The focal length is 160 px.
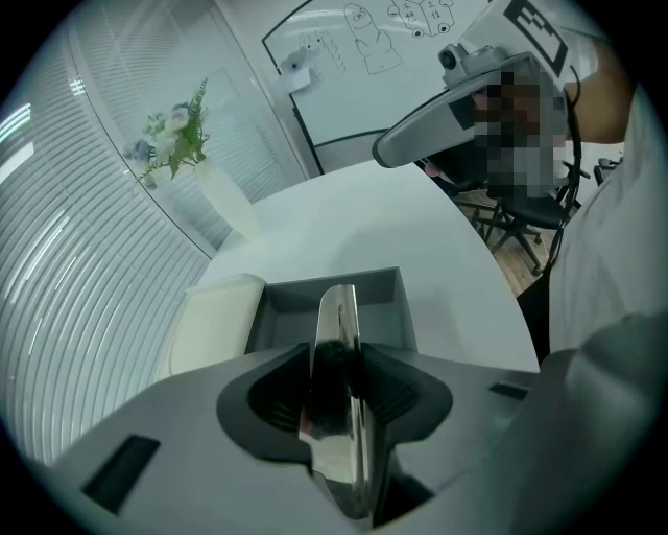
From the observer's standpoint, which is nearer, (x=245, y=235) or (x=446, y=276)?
(x=446, y=276)

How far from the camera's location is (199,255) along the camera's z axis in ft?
1.260

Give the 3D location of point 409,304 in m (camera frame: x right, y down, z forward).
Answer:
(0.080, 0.040, 0.153)

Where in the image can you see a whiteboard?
(397, 74)

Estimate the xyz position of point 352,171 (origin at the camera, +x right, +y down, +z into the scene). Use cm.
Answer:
(5.8, -28.2, 42.9)

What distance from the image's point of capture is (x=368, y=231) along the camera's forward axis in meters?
0.242

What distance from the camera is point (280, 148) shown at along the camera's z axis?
0.913m

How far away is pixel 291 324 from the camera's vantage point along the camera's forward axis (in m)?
0.170

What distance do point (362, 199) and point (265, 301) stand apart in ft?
0.883

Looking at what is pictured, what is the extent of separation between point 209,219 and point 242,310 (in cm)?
47.6

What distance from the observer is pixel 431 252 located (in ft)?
0.588

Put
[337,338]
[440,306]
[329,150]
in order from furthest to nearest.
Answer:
[329,150] → [440,306] → [337,338]

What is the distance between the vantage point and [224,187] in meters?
0.272

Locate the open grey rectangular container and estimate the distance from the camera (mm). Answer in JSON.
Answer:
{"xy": [279, 310], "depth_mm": 174}

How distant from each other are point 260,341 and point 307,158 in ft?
4.534

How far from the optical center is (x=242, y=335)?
0.109 metres

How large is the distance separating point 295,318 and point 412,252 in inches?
6.50

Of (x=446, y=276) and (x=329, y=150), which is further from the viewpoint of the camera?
(x=329, y=150)

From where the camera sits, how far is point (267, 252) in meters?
0.306
